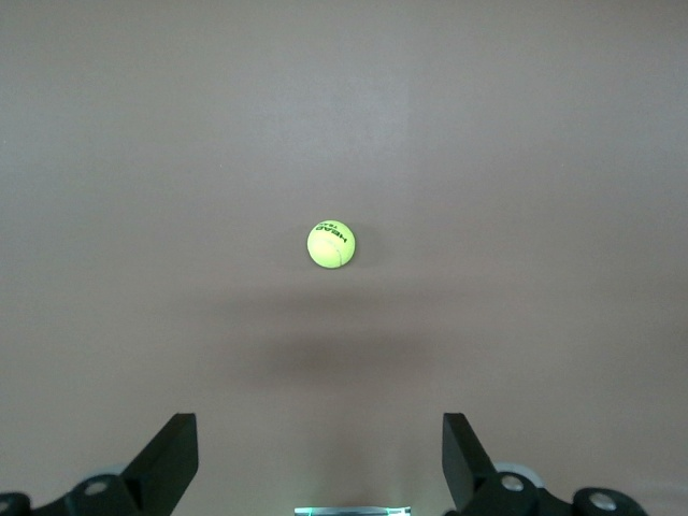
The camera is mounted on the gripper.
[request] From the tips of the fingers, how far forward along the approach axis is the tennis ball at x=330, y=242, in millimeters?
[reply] 403 millimeters
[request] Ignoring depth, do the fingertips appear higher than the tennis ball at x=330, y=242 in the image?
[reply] Nope
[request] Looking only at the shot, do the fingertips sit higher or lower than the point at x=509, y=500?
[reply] Higher
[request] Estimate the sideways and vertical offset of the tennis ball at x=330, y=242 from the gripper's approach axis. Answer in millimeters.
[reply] 13 millimeters to the left / 54 millimeters up
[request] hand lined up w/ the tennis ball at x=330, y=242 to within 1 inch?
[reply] Nope
